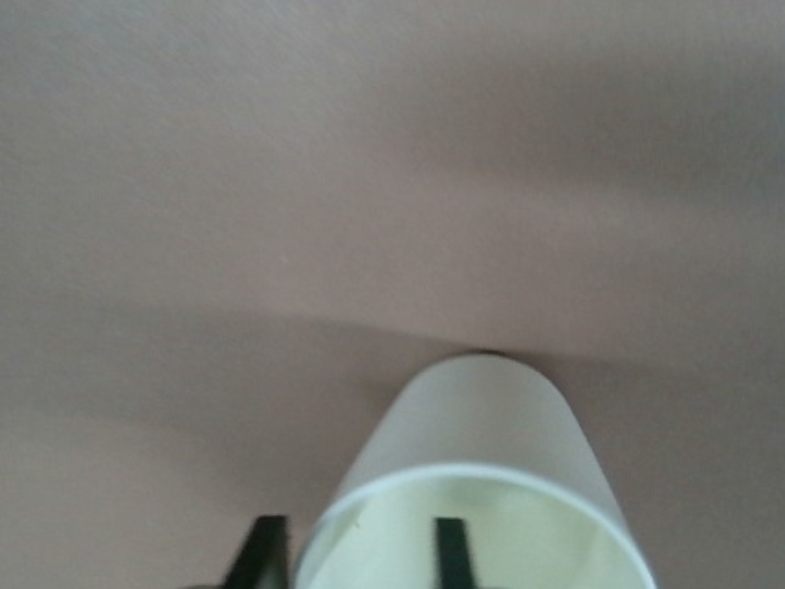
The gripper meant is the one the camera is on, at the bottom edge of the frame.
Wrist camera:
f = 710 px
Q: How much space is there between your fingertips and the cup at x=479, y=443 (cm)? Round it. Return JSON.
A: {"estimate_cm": 5}
